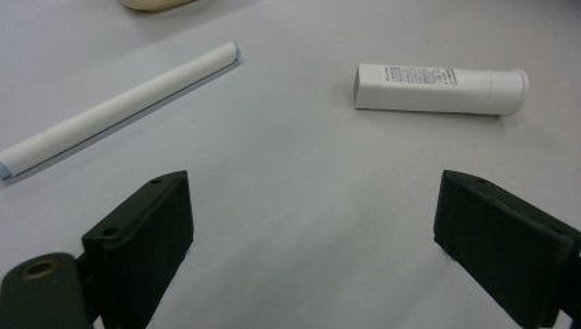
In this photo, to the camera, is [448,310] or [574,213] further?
[574,213]

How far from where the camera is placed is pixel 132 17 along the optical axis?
234 mm

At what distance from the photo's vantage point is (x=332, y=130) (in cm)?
17.1

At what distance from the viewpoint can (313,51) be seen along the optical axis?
0.705 feet

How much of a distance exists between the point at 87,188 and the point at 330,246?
12.2 cm

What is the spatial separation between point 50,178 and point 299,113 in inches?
5.34

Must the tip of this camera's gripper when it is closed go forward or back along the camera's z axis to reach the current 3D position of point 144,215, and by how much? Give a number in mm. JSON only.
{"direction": "back", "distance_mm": 44}

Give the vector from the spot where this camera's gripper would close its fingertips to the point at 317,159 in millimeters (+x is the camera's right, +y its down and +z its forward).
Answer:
(5, -10, 46)

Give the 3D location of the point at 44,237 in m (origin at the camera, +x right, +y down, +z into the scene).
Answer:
(-0.109, 0.032, 0.131)

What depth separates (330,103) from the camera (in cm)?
18.4

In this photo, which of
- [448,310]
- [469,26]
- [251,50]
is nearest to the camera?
[448,310]

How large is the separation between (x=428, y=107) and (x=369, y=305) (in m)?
0.114

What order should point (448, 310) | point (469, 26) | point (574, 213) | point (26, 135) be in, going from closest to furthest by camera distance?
1. point (448, 310)
2. point (574, 213)
3. point (26, 135)
4. point (469, 26)

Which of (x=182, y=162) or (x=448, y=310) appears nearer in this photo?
(x=448, y=310)

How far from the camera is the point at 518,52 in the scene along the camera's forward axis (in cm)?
21.9

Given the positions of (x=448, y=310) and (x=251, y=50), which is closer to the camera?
(x=448, y=310)

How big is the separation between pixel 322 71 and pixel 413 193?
10.2 centimetres

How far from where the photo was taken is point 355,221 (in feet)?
0.457

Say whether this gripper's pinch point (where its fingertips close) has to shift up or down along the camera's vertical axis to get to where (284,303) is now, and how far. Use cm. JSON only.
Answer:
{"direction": "down", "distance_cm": 4.8}

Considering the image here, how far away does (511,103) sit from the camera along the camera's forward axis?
0.163m

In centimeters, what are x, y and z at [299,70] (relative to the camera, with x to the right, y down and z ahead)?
(0.6, -6.4, 20.2)

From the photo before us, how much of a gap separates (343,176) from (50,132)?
15.4 centimetres

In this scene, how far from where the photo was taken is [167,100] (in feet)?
0.599

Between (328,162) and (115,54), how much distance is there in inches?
6.67

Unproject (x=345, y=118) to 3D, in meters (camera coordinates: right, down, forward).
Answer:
(0.033, -0.028, 0.177)

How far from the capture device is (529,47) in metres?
0.223

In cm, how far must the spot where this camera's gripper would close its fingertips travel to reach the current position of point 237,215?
4.6
